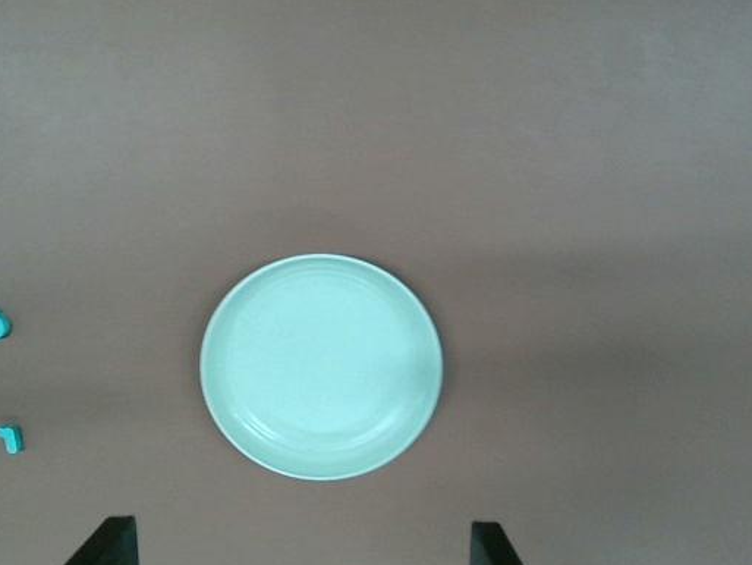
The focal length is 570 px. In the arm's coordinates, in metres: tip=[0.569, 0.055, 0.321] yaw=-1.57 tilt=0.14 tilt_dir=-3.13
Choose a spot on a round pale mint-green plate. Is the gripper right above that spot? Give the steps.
Round pale mint-green plate: at (321, 367)
Where the gripper would land: (328, 302)
Offset right in the image ~ -0.008 m
Offset up in the image ~ -0.057 m
Image right, in the arm's axes = (cos(yaw), sin(yaw)) = (cos(-1.57), sin(-1.57)) = (0.001, -1.000)
Image up, in the arm's axes = (-sin(yaw), cos(yaw)) = (1.000, 0.001)
Move = offset right * image right + offset up * image up = -0.008 * (0.001, -1.000) + (-0.057) * (1.000, 0.001) = (-0.057, 0.008) m
New position = tip + move = (0.569, 0.055) + (-0.057, 0.008) = (0.512, 0.063) m
Distance to move = sqrt((-0.057)**2 + 0.008**2) = 0.058 m
Lined up (within 0.02 m)? 0.058 >= 0.02, so no
